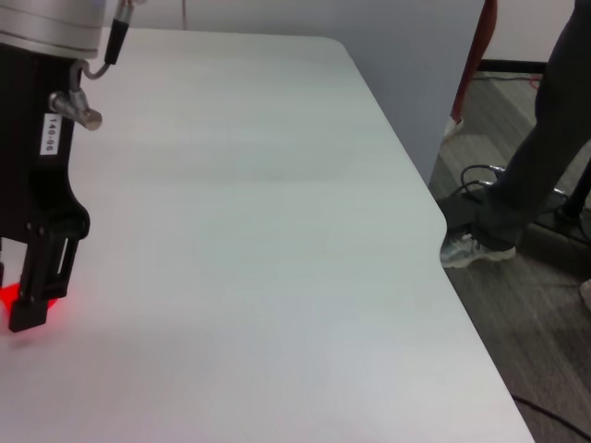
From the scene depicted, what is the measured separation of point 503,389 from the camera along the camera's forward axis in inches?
12.79

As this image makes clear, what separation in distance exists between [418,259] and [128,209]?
215mm

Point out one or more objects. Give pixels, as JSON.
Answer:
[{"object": "red block", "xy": [8, 297]}]

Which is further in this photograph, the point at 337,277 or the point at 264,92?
the point at 264,92

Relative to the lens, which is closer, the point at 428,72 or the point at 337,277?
the point at 337,277

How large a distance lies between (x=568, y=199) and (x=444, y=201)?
1.222 feet

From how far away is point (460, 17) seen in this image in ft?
2.465

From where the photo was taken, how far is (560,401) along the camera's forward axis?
128.7 centimetres

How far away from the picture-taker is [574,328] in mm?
1468

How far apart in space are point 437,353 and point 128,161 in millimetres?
283

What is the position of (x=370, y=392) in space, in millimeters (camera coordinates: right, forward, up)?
(45, 312, -93)

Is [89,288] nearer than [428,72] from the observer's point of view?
Yes

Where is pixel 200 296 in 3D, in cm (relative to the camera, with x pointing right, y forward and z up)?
(-5.6, 35.5, -4.5)

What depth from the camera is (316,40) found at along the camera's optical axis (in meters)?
0.718

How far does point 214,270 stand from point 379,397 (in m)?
0.135

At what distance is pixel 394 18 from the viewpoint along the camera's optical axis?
0.742 meters

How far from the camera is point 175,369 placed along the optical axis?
1.019 feet

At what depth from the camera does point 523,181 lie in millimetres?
1422
